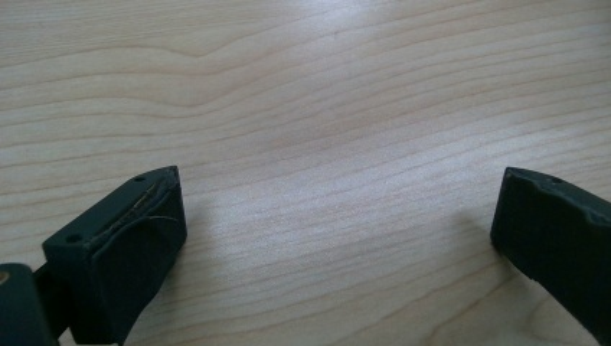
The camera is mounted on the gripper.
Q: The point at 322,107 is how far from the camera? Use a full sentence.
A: Measured from the camera, the point at 322,107 is 11.5 centimeters away.
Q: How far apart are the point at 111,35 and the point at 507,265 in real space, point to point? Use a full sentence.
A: In the real scene, the point at 111,35 and the point at 507,265 are separated by 16.9 centimeters, point to point.
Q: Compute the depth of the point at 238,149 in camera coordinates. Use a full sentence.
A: The distance between the lens and the point at 238,149 is 10.8 centimeters.
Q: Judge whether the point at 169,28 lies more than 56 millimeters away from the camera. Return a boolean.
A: True
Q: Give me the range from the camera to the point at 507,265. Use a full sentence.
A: The depth of the point at 507,265 is 9.3 centimeters.
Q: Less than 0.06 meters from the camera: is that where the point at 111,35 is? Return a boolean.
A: False
